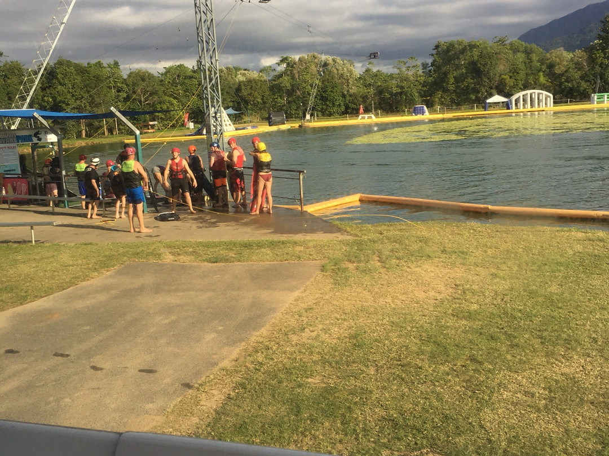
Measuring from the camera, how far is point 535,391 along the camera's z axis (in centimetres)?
447

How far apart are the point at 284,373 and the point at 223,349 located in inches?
34.1

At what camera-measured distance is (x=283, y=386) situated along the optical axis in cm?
473

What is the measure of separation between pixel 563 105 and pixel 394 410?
259 ft

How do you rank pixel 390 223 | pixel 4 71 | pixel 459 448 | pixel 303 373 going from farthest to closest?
pixel 4 71 > pixel 390 223 > pixel 303 373 > pixel 459 448

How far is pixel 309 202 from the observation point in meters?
18.8

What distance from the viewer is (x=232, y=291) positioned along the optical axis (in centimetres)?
736

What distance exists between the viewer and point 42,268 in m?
8.80

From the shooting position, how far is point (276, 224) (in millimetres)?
12164

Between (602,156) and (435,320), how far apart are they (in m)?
25.0

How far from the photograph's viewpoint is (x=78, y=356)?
5.60 metres

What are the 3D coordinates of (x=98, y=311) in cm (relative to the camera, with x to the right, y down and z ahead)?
(-241, 97, 684)

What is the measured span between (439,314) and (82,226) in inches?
364

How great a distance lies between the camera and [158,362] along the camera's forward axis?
536 cm

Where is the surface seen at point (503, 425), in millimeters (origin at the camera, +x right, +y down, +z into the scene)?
(1375, 1367, 4047)

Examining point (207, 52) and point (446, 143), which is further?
point (446, 143)

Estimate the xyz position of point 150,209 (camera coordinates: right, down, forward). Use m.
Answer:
(-4.10, -0.49, 15.61)

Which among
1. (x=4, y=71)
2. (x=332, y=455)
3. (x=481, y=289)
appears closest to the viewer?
(x=332, y=455)

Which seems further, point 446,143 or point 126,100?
point 126,100

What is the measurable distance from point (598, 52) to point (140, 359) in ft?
281

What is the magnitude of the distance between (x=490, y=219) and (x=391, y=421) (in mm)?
9630

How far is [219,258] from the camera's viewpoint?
353 inches

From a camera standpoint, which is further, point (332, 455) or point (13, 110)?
point (13, 110)
